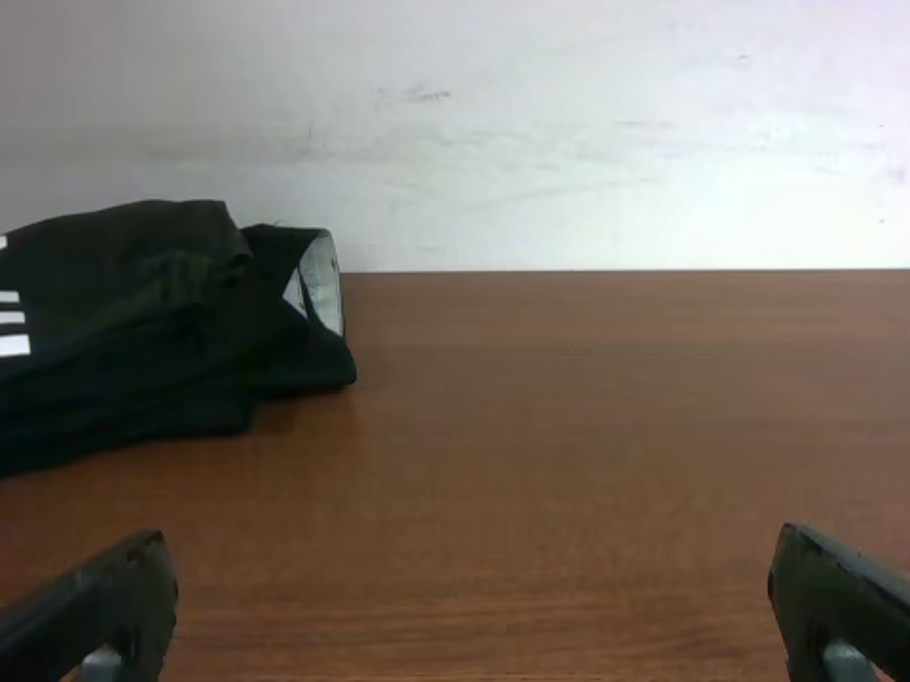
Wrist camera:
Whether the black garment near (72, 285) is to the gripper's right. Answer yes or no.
No
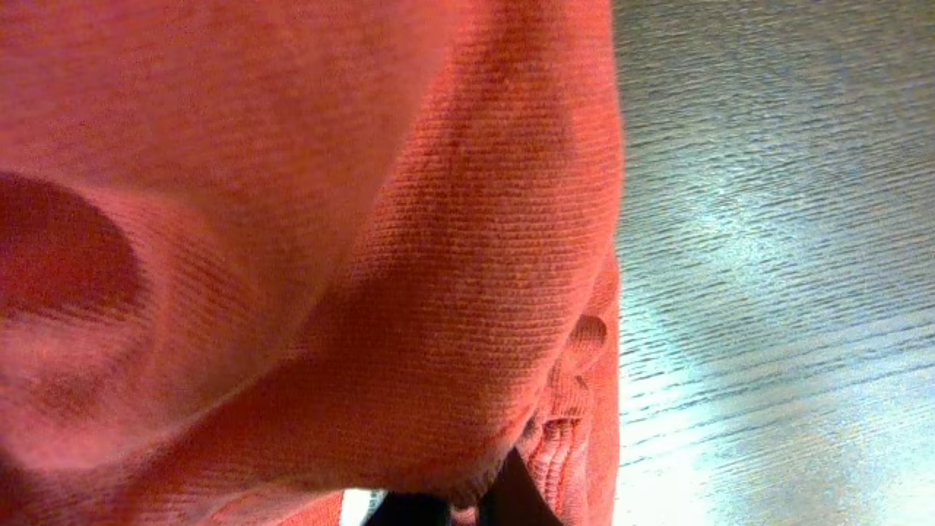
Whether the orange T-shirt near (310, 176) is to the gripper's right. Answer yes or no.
No
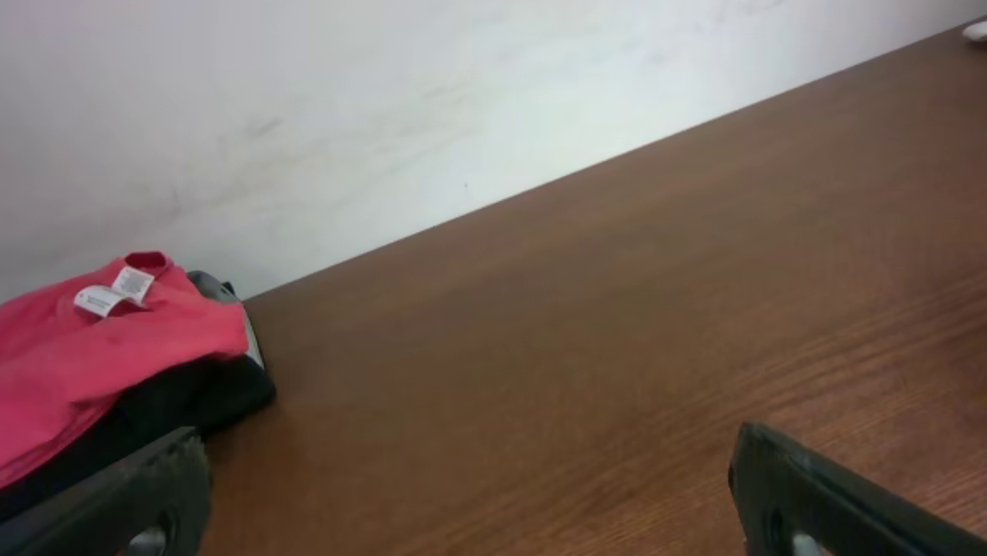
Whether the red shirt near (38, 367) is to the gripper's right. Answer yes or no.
No
